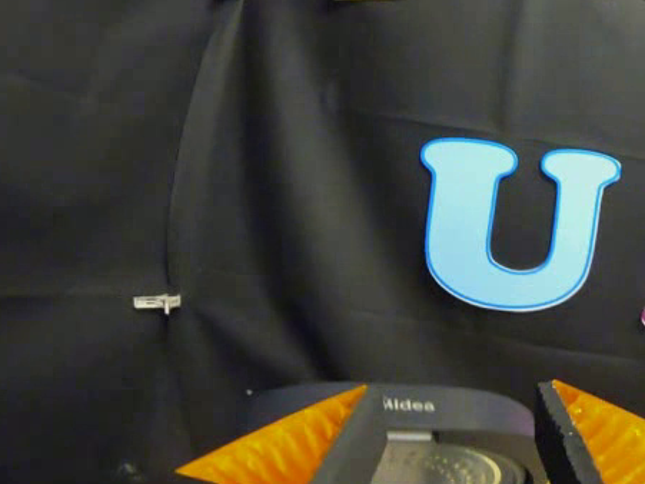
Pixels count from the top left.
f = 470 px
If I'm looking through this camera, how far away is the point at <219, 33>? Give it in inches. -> 36.2 in
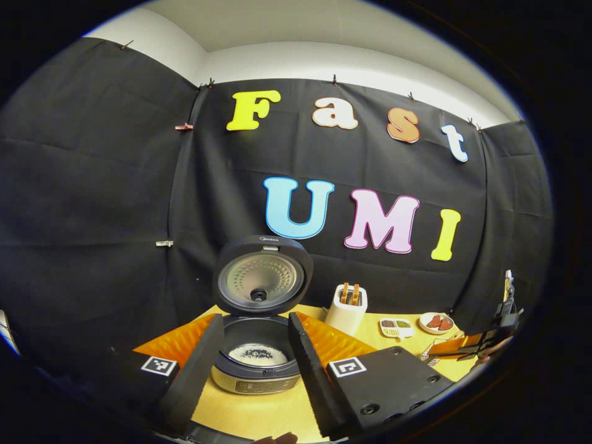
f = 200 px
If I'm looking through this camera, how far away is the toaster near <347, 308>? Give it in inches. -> 23.4 in
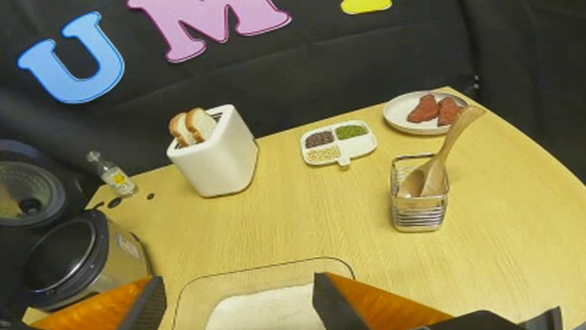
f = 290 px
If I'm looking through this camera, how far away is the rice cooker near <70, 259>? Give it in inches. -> 12.3 in
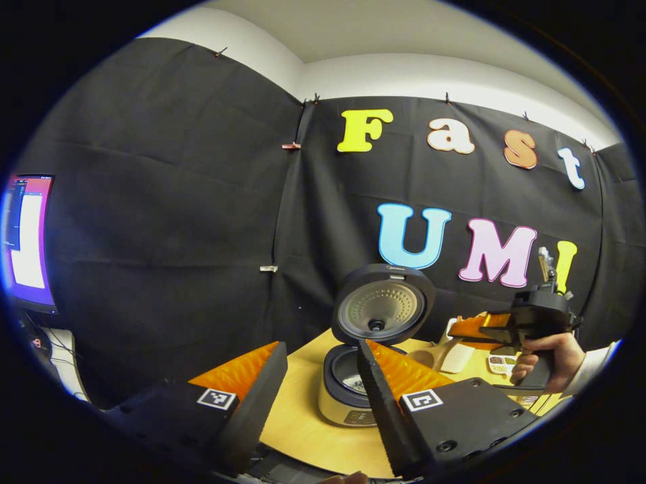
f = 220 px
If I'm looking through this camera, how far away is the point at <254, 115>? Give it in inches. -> 33.0 in
